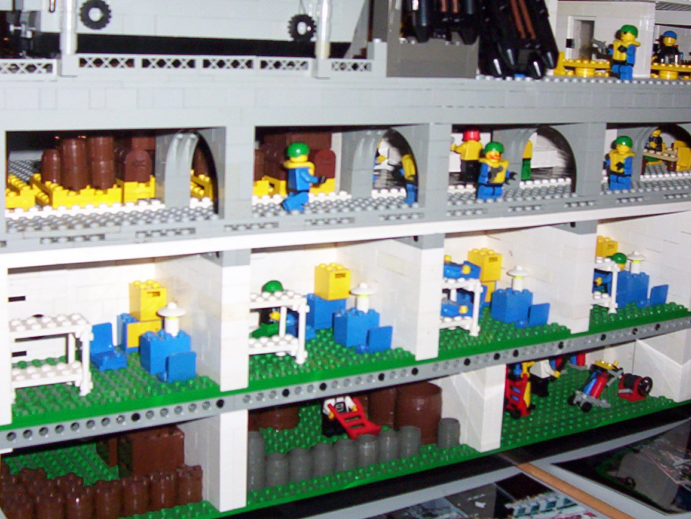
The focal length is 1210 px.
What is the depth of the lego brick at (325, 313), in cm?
76.6
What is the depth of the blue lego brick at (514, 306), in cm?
83.9
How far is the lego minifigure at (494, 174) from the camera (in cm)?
76.2
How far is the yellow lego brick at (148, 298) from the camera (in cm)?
69.1
